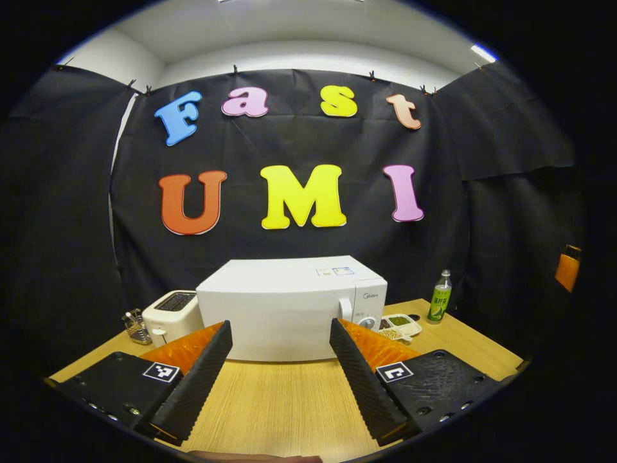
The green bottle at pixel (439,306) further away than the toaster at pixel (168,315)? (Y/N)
Y

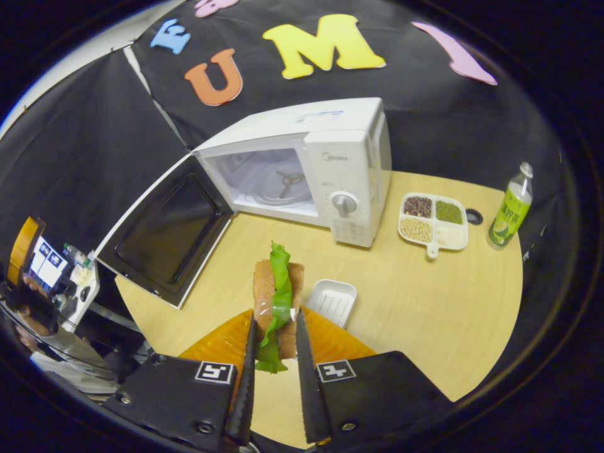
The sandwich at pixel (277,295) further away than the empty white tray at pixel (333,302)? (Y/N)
N

